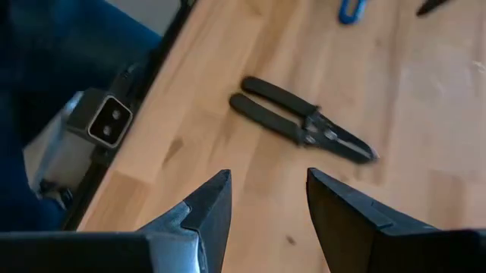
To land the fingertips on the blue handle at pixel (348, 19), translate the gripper 11.6 centimeters to the right, 8.7 centimeters up and 24.9 centimeters forward.
